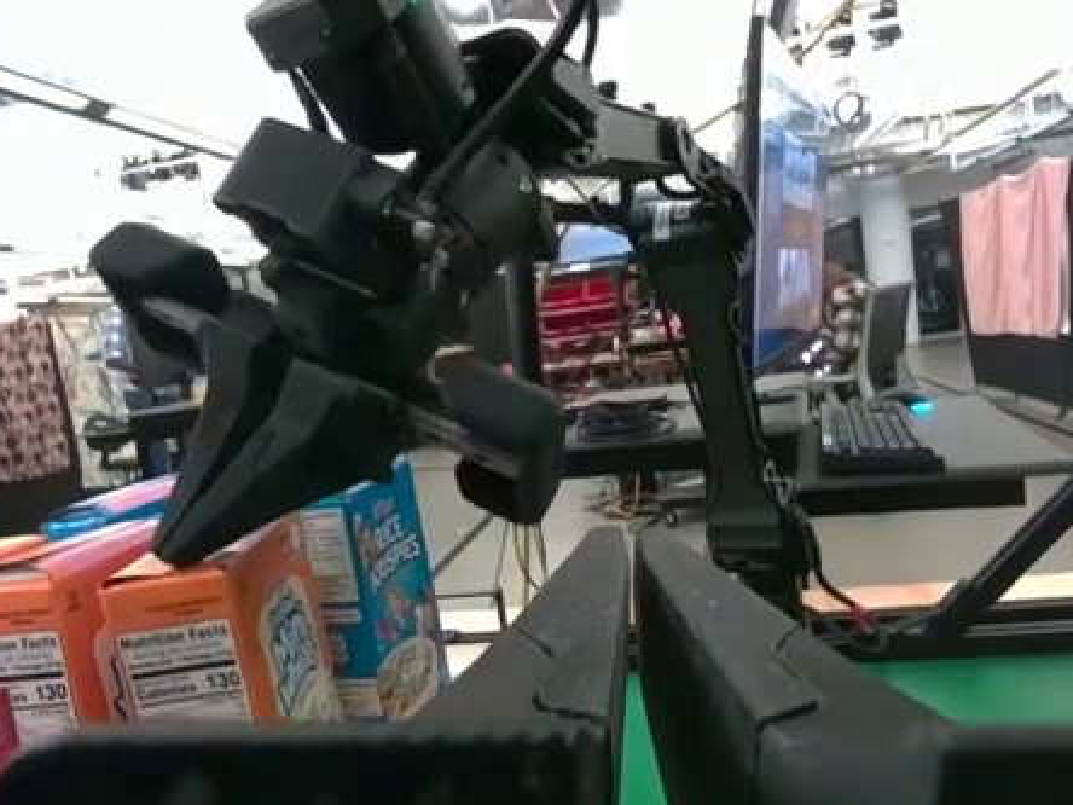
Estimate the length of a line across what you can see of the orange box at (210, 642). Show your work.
True size ≈ 6.7 cm
Edge pixels: (125, 664), (320, 616)
Size in pixels = √((320 − 125)² + (664 − 616)²) = 201 px
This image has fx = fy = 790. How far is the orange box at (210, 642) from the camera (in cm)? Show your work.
Depth = focal length × true size ÷ size in pixels = 790 × 6.7 ÷ 201 = 26.3 cm
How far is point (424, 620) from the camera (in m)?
0.384
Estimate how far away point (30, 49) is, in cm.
368.8
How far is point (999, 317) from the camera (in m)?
5.041
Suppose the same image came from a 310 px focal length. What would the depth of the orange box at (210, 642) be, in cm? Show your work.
Depth = focal length × true size ÷ size in pixels = 310 × 6.7 ÷ 201 = 10.3 cm
